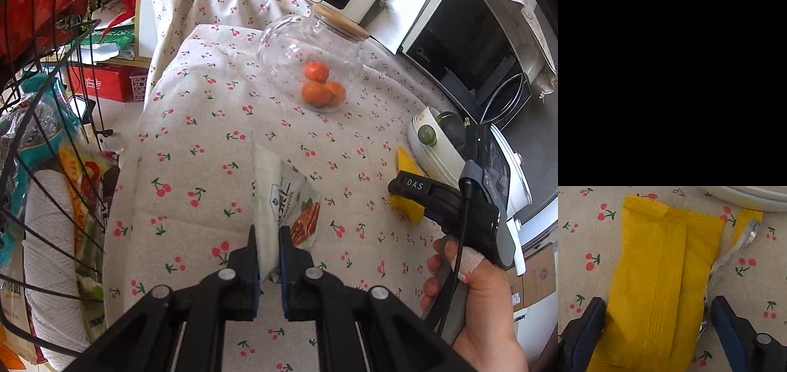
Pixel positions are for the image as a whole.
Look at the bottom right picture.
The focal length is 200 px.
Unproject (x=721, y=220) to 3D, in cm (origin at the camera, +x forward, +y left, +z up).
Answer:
(13.6, -3.6, 4.1)

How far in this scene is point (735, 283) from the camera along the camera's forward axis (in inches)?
5.10

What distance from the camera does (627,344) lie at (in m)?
0.104

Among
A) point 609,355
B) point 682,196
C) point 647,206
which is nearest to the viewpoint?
point 609,355

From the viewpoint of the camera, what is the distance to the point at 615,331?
0.349ft

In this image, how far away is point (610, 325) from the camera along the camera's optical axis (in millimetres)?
108

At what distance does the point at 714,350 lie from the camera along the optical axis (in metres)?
0.114

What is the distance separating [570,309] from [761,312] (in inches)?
4.93

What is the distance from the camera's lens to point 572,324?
0.087 meters

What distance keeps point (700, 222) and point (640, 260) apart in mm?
48

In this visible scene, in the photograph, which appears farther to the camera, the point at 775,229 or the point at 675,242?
the point at 775,229

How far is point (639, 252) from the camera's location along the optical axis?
0.121 m

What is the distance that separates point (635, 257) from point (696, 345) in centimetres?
6.4

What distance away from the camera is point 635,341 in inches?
4.10

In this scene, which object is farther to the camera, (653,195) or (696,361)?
(653,195)

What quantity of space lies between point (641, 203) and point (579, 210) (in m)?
0.060

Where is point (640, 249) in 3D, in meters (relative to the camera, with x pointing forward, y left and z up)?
(0.121, 0.019, 0.018)
